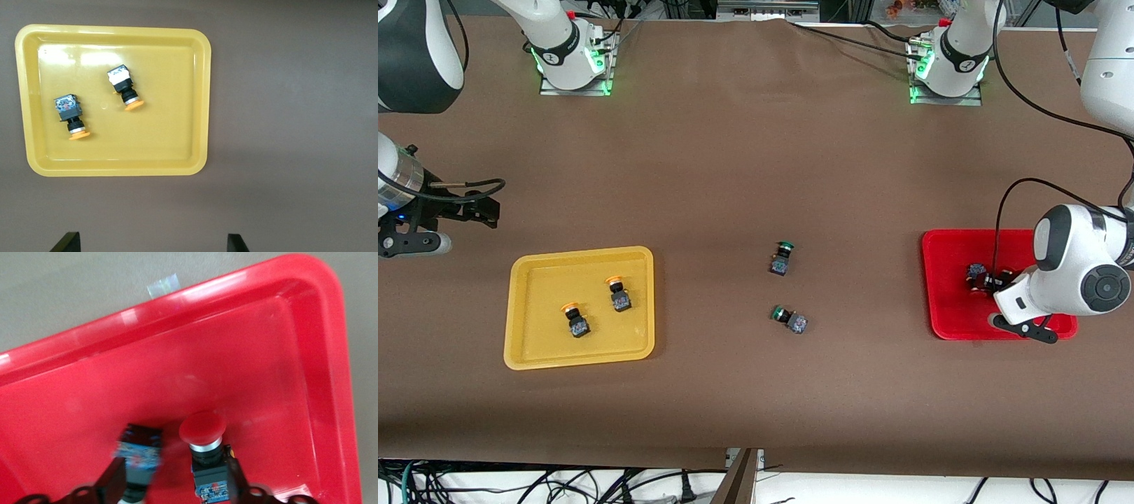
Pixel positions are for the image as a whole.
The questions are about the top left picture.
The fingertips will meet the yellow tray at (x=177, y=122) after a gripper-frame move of 0.9 inches to the right, 2.8 inches up and 13.2 inches forward.
